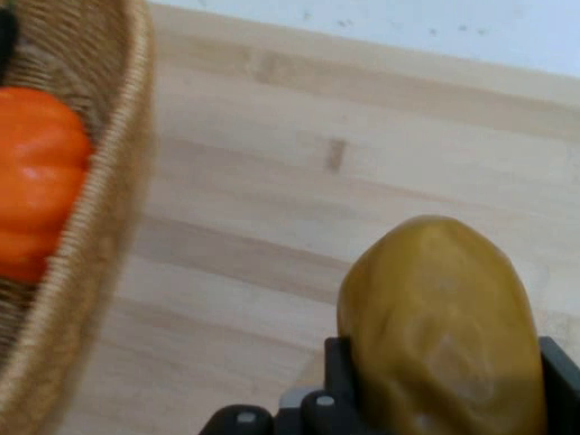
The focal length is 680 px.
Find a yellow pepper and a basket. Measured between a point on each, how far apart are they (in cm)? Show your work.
Yellow pepper: pixel (434, 316), depth ≈ 15.8 cm
Basket: pixel (85, 36), depth ≈ 38.3 cm
Offset across the image ≈ 20.8 cm
Depth offset = 38.3 − 15.8 = 22.5 cm
Distance = √(offset across the image² + depth offset²) = √(20.8² + 22.5²) = 30.6 cm
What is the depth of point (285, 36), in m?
0.400
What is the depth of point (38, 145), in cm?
27.7
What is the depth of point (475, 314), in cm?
16.0
